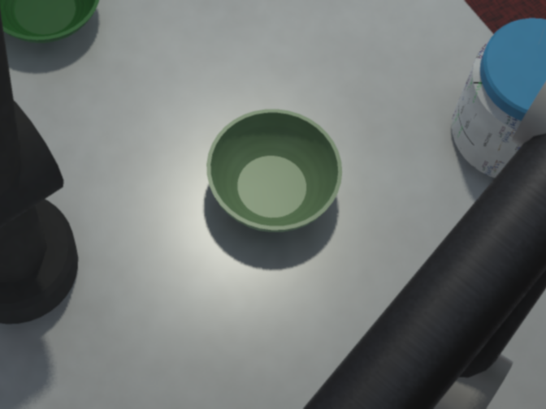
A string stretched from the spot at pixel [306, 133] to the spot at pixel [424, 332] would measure 16 in.
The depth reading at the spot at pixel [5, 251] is 29 in.
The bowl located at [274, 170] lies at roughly 34 in from the camera.
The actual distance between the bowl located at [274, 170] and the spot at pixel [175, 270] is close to 4 in.
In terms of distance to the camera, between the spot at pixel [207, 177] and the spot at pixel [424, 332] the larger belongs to the spot at pixel [207, 177].
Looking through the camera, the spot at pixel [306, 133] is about 34 in away.
